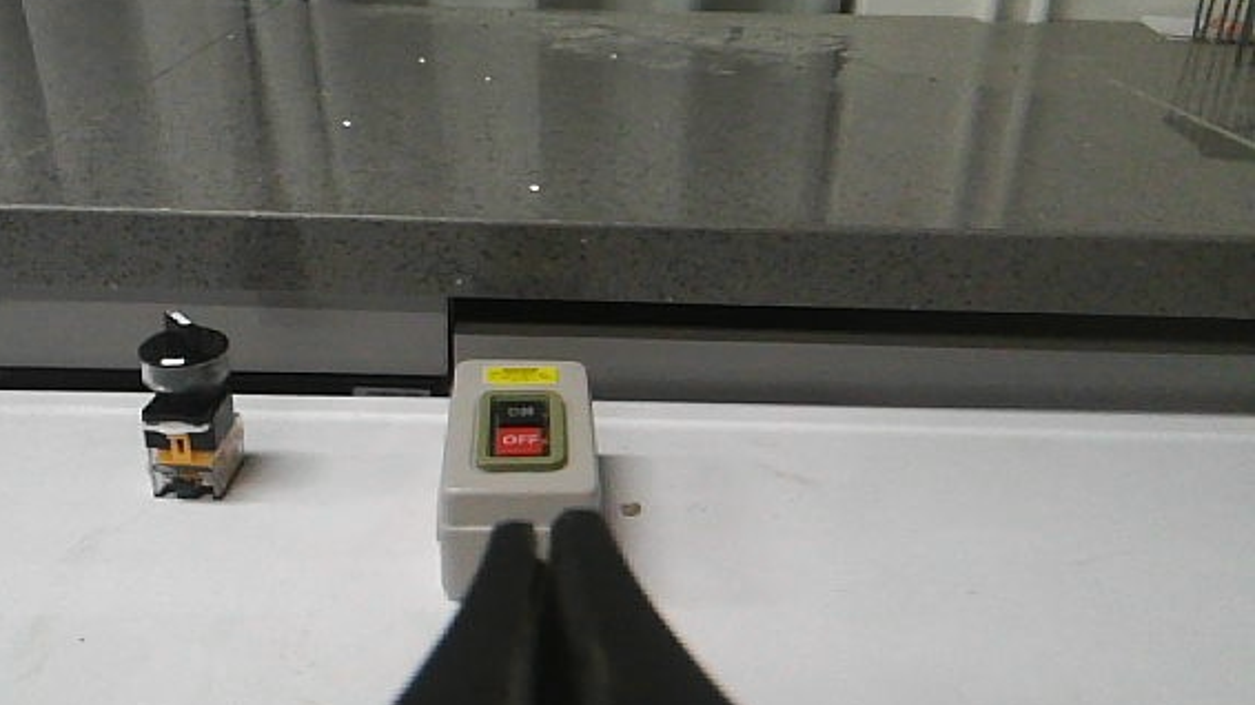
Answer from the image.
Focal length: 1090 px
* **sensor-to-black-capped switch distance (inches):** 17.2
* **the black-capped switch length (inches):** 3.0
